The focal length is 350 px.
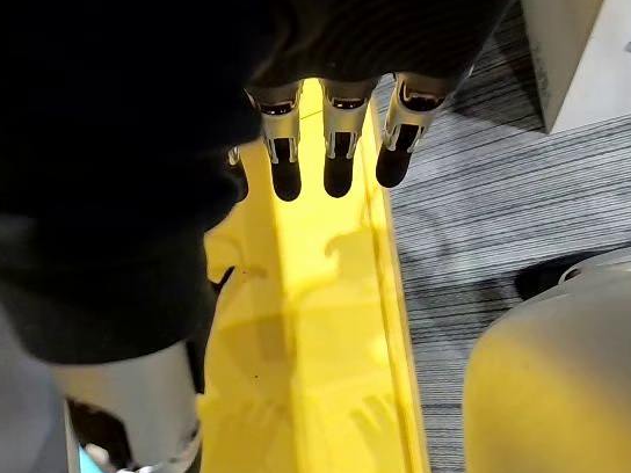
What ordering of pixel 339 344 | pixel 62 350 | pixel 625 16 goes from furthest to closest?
1. pixel 339 344
2. pixel 625 16
3. pixel 62 350

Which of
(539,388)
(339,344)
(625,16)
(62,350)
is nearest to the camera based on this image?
(62,350)

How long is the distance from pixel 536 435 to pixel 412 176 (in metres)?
0.525

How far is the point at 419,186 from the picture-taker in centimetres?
56.7

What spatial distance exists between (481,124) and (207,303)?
57.1cm

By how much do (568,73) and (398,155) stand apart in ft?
1.125

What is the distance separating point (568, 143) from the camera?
19.03 inches

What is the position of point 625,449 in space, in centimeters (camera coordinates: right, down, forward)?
(6.2, 4.3, 6.7)

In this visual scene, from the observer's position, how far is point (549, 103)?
45.9 centimetres

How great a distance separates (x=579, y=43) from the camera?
1.035 feet

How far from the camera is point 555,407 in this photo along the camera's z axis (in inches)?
3.11

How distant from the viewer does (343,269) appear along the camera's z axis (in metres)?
0.399

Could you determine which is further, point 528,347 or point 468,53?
point 528,347

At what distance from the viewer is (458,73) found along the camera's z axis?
0.074m

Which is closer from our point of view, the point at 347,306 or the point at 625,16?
the point at 625,16

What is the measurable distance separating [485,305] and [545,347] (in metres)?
0.471

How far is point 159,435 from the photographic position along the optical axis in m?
0.066

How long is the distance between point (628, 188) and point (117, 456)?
0.601 metres

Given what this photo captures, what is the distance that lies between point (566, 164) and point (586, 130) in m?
0.049

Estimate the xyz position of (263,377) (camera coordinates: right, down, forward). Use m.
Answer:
(-0.062, 0.169, 0.412)

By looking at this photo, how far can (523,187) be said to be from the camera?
0.504 metres

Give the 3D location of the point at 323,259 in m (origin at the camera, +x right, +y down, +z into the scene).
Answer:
(0.009, 0.027, 0.410)

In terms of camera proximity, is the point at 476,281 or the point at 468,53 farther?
the point at 476,281
